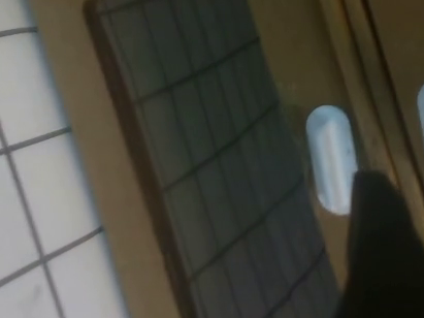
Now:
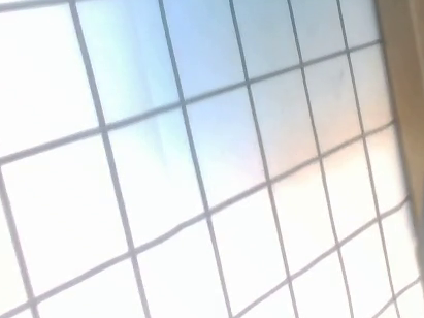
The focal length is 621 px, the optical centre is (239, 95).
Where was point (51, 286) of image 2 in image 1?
out of view
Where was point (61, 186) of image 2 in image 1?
out of view
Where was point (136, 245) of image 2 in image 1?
out of view
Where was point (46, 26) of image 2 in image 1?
out of view
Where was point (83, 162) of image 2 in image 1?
out of view
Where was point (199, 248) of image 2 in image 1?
out of view
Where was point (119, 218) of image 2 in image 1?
out of view
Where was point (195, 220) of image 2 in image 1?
out of view
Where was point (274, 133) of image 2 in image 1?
out of view
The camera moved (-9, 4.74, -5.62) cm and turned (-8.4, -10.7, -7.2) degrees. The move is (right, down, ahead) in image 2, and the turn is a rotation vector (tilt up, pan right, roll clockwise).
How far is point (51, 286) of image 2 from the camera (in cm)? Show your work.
Same point in image 1: out of view, so can't triangulate
Depth: about 22.0 cm
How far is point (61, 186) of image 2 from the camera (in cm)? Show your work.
Same point in image 1: out of view, so can't triangulate
Depth: about 22.5 cm
